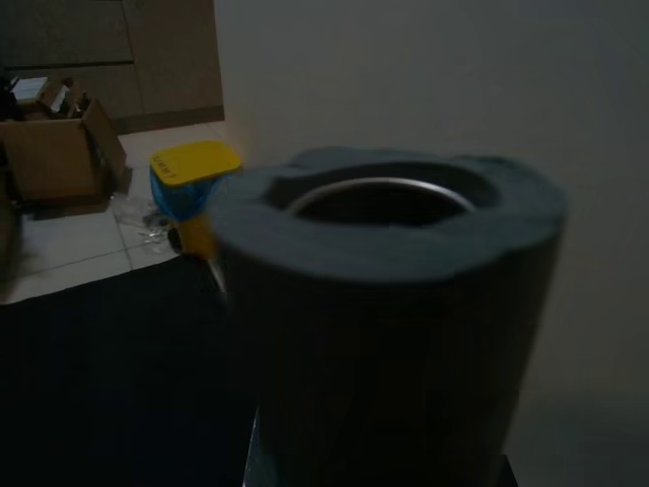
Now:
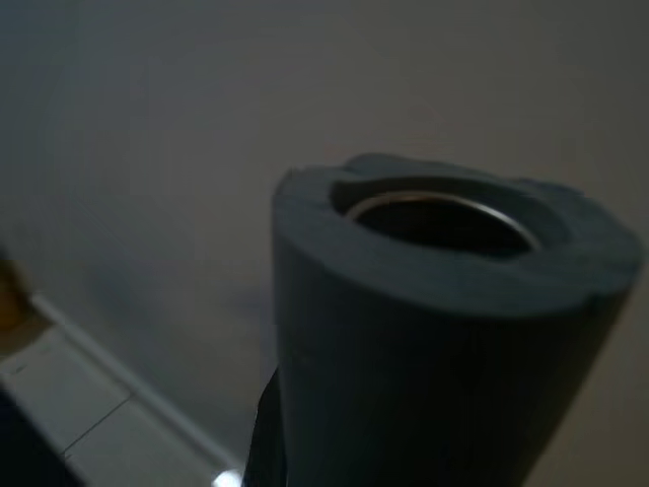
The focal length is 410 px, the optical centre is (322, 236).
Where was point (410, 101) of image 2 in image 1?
out of view
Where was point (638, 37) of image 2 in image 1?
out of view
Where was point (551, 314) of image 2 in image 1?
on the gripper
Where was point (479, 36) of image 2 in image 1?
out of view
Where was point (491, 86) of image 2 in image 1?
out of view
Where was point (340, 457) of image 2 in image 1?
on the gripper
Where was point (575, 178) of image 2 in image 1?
out of view
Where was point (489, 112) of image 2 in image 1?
out of view
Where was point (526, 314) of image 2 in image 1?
on the gripper
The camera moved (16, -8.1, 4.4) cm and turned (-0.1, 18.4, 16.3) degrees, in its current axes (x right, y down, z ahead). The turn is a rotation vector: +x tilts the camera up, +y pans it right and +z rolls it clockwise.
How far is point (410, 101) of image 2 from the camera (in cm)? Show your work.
Match in image 1: out of view, so can't triangulate
Estimated depth ≈ 23.0 cm
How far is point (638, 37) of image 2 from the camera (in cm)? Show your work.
Match in image 1: out of view, so can't triangulate
Estimated depth ≈ 16.4 cm
